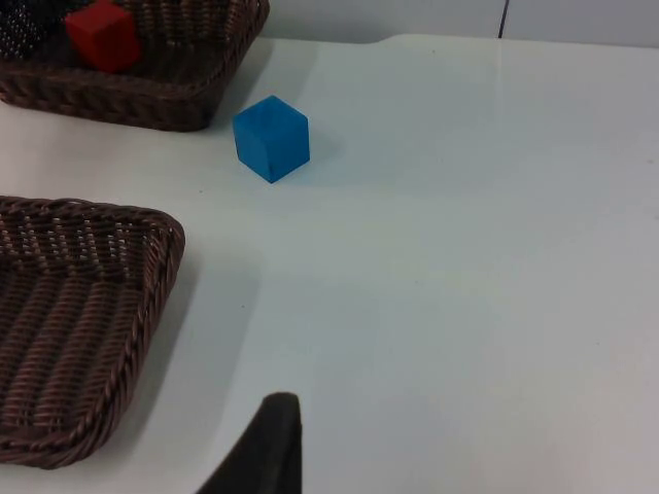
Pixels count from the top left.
Prompt: Find which of the spot at pixel (451, 36) and the blue cube at (271, 138) lies farther from the camera. Tell me briefly.
Response: The spot at pixel (451, 36) is farther.

Prompt: Please determine whether the spot at pixel (142, 89) is closer to the camera than the spot at pixel (105, 319). Reply YES or NO.
Response: NO

Prompt: Tell me the distance from the viewpoint to the spot at pixel (531, 464). Tell me briefly.
Response: It's 396mm away.

Prompt: What's the camera depth reading for the spot at pixel (340, 270)? Tell me briefly.
Response: Roughly 504mm.

Prompt: How much is the distance from the spot at pixel (340, 270) to the blue cube at (271, 138)? Tell me briefly.
Response: It's about 131mm.

Prompt: Need to know if the spot at pixel (157, 107) is further from the camera than the spot at pixel (475, 30). Reply YES or NO.
Response: NO

